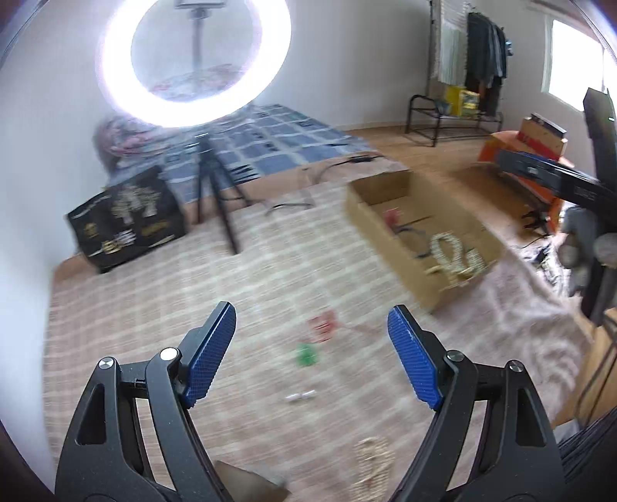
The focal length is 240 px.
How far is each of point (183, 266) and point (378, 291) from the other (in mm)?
318

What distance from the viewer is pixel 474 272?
31.2cm

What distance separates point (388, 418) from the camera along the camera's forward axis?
197 millimetres

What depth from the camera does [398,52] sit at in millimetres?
1451

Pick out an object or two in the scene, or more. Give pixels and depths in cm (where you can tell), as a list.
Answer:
- pale beaded strand [374,461]
- beige checked blanket [161,309]: 30.4 cm

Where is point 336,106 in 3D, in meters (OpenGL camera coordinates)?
(0.218, 1.074, -1.641)

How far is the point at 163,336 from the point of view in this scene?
0.271 meters

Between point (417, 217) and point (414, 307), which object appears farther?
point (417, 217)

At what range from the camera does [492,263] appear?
0.858ft

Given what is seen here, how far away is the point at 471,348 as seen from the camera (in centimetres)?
23.9

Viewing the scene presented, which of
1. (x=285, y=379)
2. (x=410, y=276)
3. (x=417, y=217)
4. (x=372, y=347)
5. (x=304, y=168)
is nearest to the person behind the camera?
(x=285, y=379)

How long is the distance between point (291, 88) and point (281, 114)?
0.464 metres

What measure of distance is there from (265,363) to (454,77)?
2310 mm

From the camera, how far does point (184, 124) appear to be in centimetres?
27.8

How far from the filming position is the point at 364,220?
373 millimetres

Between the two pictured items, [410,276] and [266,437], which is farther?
[410,276]

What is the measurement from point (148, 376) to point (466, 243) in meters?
0.455

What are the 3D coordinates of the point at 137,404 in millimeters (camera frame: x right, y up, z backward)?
(-222, -208, -191)
